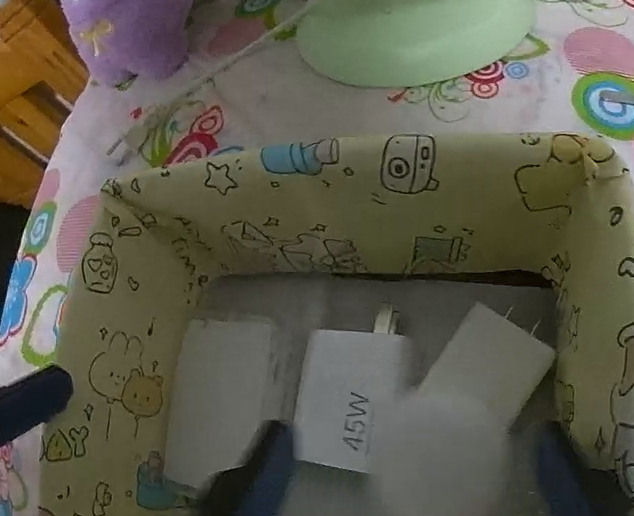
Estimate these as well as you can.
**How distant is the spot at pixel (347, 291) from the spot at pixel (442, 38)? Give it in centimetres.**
17.2

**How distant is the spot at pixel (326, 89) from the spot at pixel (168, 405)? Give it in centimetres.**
21.4

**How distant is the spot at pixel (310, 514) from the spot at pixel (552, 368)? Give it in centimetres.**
12.5

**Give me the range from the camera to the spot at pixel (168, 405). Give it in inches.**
7.7

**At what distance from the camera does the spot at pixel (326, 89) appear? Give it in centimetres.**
28.7

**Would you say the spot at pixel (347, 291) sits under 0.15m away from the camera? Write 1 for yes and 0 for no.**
0

